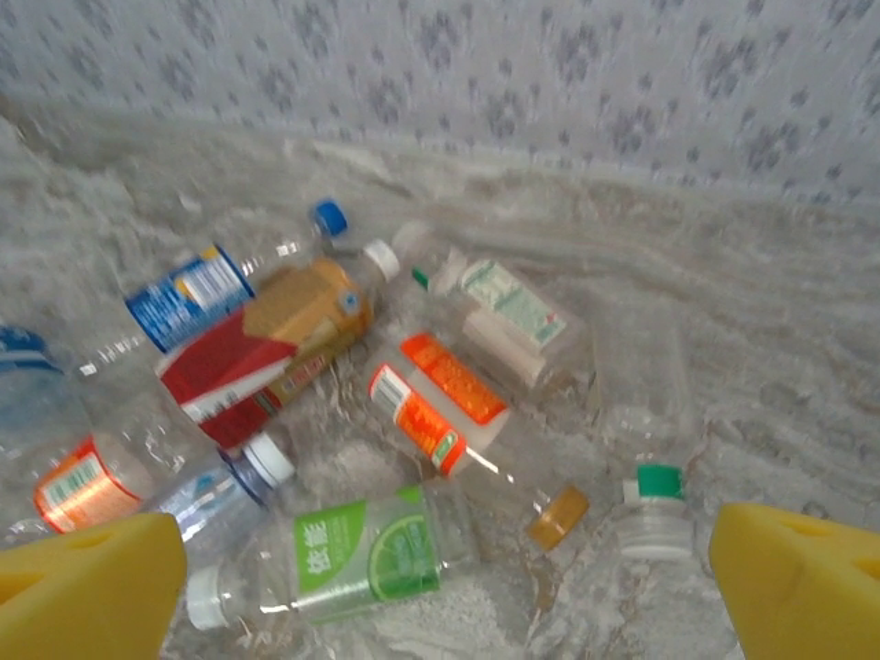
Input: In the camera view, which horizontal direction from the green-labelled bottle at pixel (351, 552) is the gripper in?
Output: right
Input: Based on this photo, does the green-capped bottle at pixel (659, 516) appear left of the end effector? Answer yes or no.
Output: no
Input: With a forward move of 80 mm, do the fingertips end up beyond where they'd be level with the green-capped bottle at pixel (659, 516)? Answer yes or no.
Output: no
